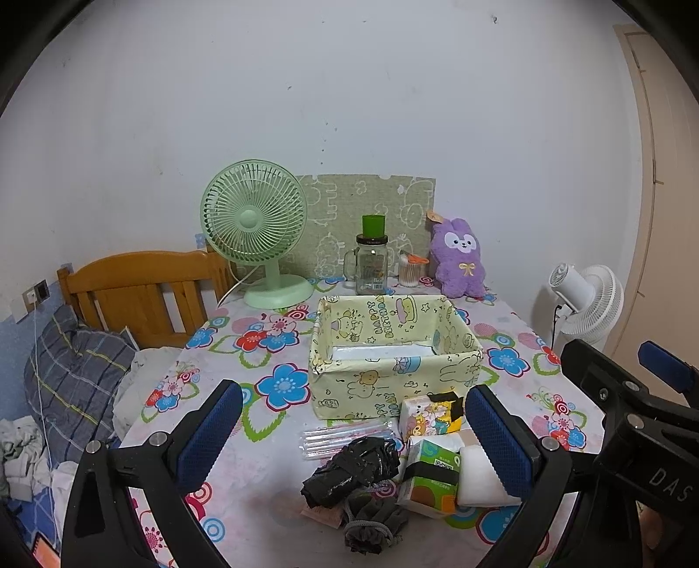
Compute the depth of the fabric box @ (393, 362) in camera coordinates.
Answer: I'd estimate 0.269 m.
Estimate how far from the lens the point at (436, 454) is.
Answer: About 0.229 m from the camera.
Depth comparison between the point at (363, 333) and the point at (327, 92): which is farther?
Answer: Farther: the point at (327, 92)
